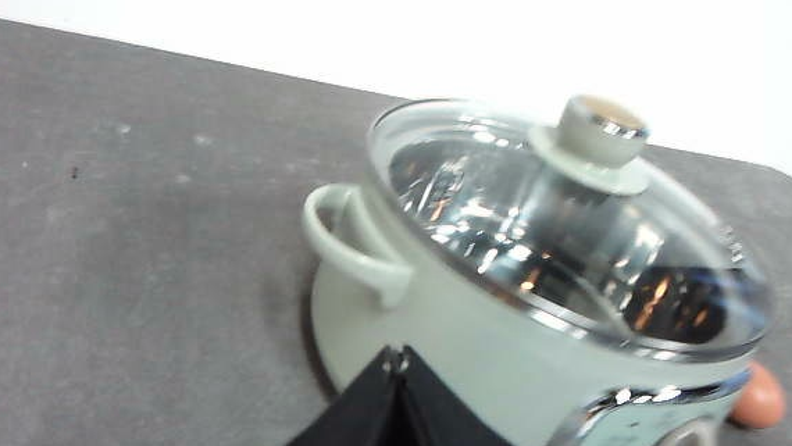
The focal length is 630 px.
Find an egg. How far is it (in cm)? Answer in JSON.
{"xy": [759, 396], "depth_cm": 45.5}
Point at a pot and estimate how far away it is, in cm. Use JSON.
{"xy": [498, 350], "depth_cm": 27.3}
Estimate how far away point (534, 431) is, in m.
0.285
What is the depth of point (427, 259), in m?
0.282
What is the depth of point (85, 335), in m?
0.354
